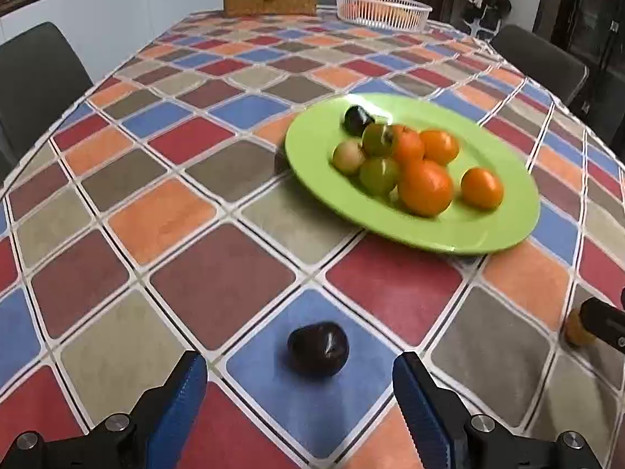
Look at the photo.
If I tell someone standing where the camera is to look right of the kiwi to find the loose dark plum, is that correct advice?
no

Swinging the camera left or right: which one points it more at the kiwi?
right

